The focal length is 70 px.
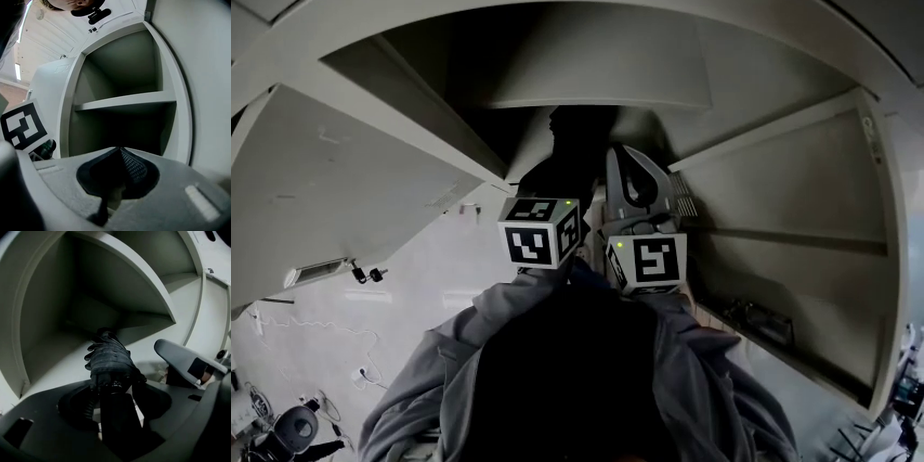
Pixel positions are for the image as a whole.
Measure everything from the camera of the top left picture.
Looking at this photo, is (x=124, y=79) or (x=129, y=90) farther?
(x=129, y=90)

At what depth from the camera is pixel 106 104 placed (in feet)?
0.525

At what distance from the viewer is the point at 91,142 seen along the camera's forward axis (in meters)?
0.288

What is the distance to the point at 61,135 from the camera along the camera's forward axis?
16.3 cm

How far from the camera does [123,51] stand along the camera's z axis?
21.0 centimetres

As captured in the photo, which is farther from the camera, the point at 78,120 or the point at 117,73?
the point at 117,73

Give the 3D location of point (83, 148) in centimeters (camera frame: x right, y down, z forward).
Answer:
(-12.8, 12.9, 24.7)

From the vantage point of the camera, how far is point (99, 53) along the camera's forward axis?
0.723ft

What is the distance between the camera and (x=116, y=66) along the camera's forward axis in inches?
11.84

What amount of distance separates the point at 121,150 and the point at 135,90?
19.00 inches

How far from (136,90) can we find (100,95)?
0.289m

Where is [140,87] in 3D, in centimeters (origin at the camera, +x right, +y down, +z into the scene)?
(19.1, -21.1, 47.1)

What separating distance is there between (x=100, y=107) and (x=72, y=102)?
127 millimetres

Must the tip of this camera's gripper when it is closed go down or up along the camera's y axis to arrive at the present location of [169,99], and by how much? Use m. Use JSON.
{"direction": "up", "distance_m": 0.080}

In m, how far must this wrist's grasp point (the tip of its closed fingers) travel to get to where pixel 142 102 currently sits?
0.089

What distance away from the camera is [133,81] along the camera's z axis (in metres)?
0.429

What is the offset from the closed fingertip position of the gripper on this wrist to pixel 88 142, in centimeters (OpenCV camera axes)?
(-11.8, 6.2, 16.4)

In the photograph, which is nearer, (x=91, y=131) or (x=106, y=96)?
(x=91, y=131)

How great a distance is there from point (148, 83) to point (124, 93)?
7.62 inches

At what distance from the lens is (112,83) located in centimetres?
45.8

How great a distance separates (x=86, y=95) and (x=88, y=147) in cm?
22.0

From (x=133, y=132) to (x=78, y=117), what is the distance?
0.365 metres

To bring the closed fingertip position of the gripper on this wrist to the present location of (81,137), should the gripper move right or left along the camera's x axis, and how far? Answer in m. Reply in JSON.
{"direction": "left", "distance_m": 0.135}

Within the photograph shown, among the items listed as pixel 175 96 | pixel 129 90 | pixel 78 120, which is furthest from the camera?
pixel 129 90

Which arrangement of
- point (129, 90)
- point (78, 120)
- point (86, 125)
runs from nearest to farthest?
point (78, 120), point (86, 125), point (129, 90)

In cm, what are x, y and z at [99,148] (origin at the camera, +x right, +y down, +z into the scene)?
(-8.5, 17.1, 33.1)

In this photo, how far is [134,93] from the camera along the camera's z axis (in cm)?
49.5
